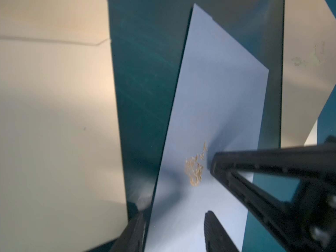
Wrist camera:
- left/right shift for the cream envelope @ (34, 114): left by 0.065 metres
